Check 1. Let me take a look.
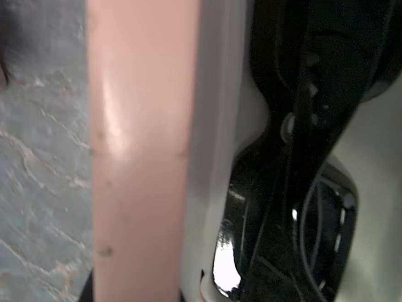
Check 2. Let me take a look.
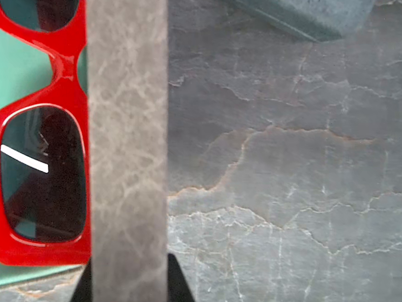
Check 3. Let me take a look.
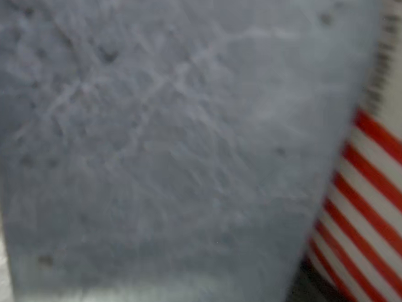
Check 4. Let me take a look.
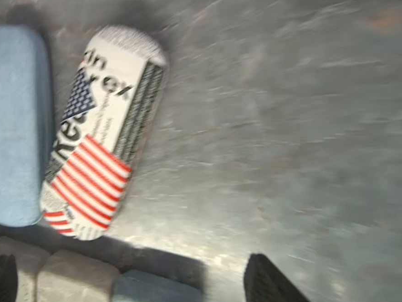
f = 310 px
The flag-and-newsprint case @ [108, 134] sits 20.3 cm from the camera.
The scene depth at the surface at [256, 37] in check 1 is 11.0 cm.
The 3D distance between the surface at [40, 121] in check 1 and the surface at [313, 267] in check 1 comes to 13.8 cm.
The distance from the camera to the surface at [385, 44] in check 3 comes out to 6.5 cm.
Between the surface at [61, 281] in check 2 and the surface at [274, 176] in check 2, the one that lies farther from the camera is the surface at [274, 176] in check 2.
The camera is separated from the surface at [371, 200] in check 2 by 22.8 cm.
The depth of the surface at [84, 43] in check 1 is 13.1 cm.
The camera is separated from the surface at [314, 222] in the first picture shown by 13.4 cm.
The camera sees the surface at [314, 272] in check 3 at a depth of 9.4 cm.
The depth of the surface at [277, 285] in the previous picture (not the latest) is 8.8 cm.
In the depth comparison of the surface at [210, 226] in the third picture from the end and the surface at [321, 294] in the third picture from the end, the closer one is the surface at [210, 226] in the third picture from the end.
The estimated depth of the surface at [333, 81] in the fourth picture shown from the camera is 22.3 cm.
